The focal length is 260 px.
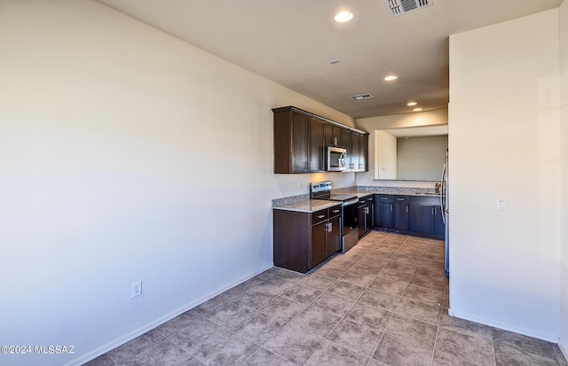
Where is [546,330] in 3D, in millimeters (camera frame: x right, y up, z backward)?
(2233, -1254, -2223)

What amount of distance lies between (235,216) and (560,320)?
3189 mm

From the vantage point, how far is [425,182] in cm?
611

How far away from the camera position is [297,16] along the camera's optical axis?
224 cm

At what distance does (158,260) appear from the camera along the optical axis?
2484 mm

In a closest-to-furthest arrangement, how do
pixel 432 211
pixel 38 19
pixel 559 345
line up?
pixel 38 19
pixel 559 345
pixel 432 211

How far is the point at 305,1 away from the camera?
6.71ft

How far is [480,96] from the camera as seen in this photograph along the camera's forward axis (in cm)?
243

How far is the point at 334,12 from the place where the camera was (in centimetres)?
219

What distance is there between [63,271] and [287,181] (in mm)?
2964

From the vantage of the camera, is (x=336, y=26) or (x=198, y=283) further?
(x=198, y=283)

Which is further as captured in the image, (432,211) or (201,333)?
(432,211)

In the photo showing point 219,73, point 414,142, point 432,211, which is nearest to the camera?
point 219,73

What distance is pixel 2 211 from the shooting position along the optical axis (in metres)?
1.63

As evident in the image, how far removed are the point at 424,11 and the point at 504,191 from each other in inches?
67.9

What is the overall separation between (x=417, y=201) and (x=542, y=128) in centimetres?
363

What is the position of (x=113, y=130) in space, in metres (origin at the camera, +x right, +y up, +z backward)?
(-1.40, 0.43, -2.14)

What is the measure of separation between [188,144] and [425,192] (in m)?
5.24

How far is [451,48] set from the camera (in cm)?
254

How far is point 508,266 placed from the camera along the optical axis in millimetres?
2355

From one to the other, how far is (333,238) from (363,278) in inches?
34.3

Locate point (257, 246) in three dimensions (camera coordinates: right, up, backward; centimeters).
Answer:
(-37, -90, -366)

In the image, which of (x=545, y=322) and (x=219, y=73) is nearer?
(x=545, y=322)
